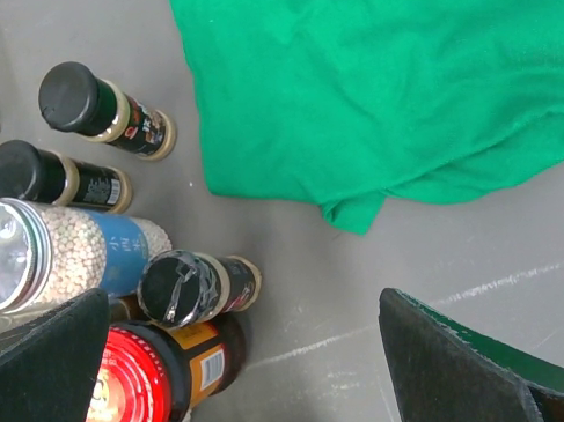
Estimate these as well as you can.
Am I, at my fingertips, closer than 0.041 m to the small red-lidded jar at 158,371? (yes/no)
no
Lateral offset direction of the black-capped bottle at 83,104 relative to the TCP: left or right?
left
how far left or right do the fingers have to go to be in line with the larger red lid
Report lengths in metres. No need to be exact.
left 0.05 m
